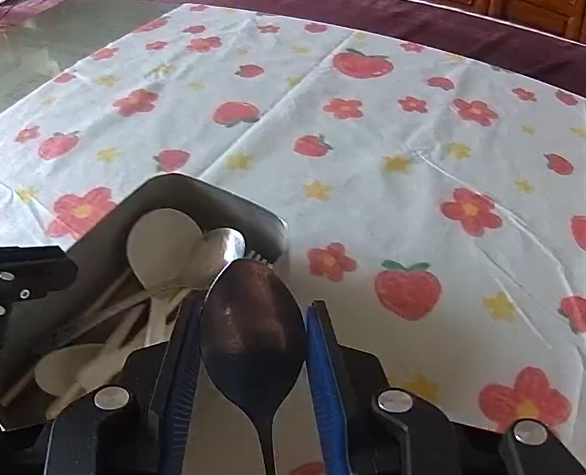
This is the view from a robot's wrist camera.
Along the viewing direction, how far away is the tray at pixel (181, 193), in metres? The tray at pixel (181, 193) sits about 0.325 m away.
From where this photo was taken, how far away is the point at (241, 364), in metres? That's 0.110 m.
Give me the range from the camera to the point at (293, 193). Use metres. 0.386 m or so.
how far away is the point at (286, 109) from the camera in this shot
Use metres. About 0.476 m from the camera.
